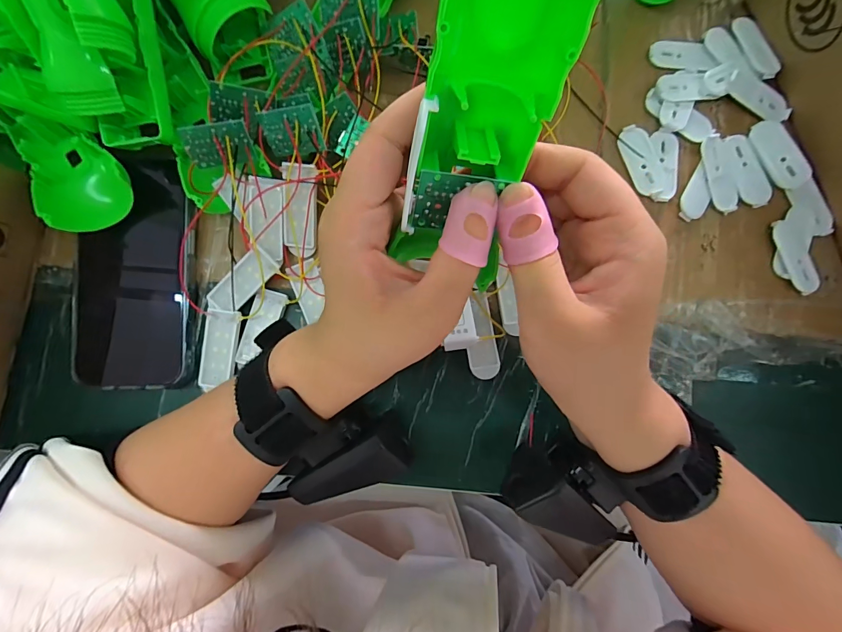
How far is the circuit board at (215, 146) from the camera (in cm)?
22.5
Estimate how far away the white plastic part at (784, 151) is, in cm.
25.6
